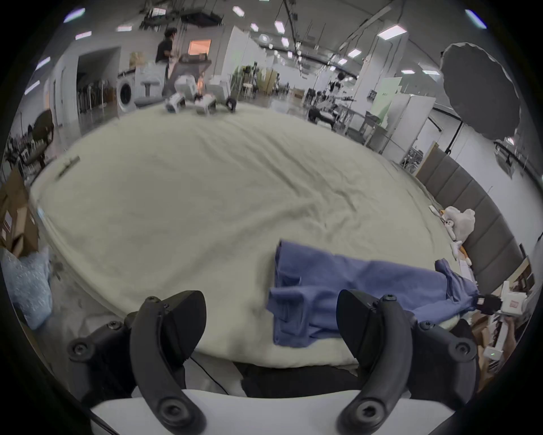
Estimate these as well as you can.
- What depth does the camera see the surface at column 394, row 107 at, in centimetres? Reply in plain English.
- Measured from the camera, the surface at column 394, row 107 is 238.6 centimetres away.
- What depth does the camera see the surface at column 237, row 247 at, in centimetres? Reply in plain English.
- Measured from the camera, the surface at column 237, row 247 is 19.4 centimetres away.
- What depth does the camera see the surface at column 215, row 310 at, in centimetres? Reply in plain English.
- Measured from the camera, the surface at column 215, row 310 is 13.7 centimetres away.
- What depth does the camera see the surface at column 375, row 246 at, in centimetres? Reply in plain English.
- Measured from the camera, the surface at column 375, row 246 is 26.1 centimetres away.
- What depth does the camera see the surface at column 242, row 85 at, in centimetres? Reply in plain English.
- Measured from the camera, the surface at column 242, row 85 is 399.9 centimetres away.
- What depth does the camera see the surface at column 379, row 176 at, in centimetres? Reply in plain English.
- Measured from the camera, the surface at column 379, row 176 is 56.6 centimetres away.
